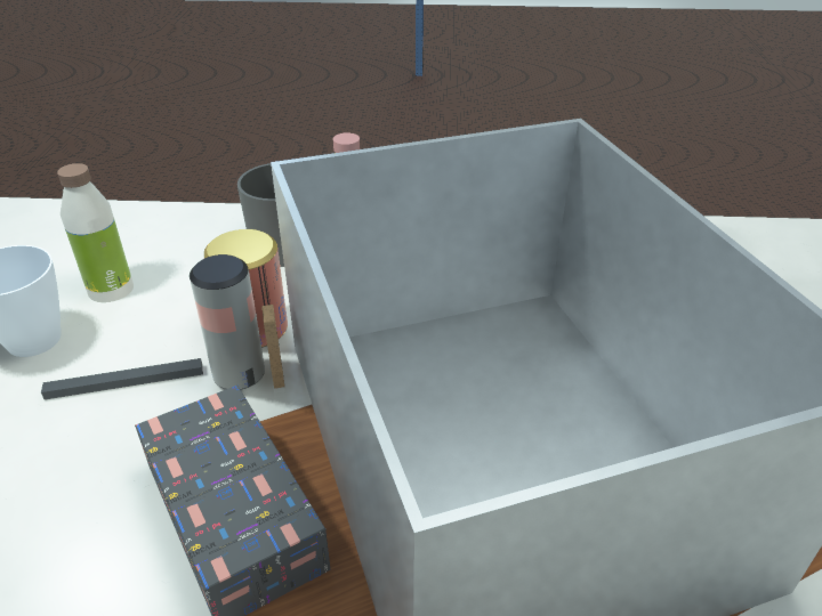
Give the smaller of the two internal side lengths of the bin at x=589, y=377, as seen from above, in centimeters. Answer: Approx. 29.4 centimeters
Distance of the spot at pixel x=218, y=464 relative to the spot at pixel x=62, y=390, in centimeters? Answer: Approx. 23.5 centimeters
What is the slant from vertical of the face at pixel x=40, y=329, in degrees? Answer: Approx. 13°
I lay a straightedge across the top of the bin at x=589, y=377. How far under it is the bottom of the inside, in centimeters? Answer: Approx. 21.4 centimeters
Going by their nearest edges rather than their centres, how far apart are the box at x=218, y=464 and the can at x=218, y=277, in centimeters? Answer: Approx. 4.7 centimeters
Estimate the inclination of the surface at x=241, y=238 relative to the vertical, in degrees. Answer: Approx. 90°
